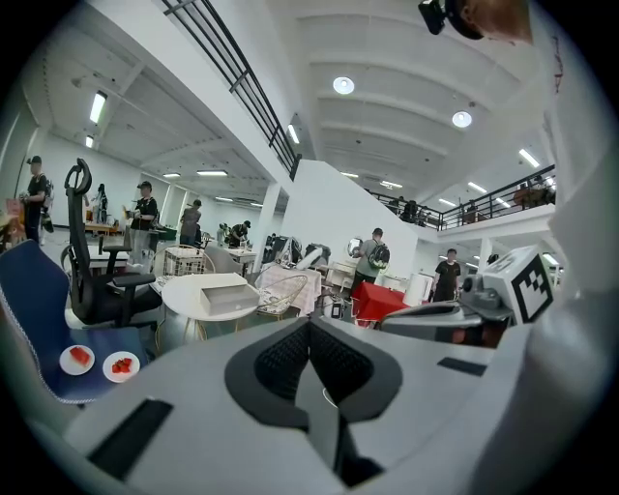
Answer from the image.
Find the real distance, not the image one, between the point at [294, 278] and the box seen at [230, 293]. I need it in centimeters. Just the number. 95
need distance the point at [411, 261] to the point at [290, 192]
I need it in centimeters. Just the number. 410
Give me the range from the camera to the point at [411, 261]. I need it in centimeters. Just the number. 365
How far from the camera would you say the box seen at [230, 293] is, in centimeters? Just the number. 64
what is distance between the point at [349, 154] and the point at [196, 158]
I need it in centimeters. Just the number. 626
The point at [294, 278] and the point at [196, 158]: how much farther off is the second one, in centimeters? Just the number. 141
How far off is the point at [208, 298] from whoever took this picture, in centimeters? Just the number. 55
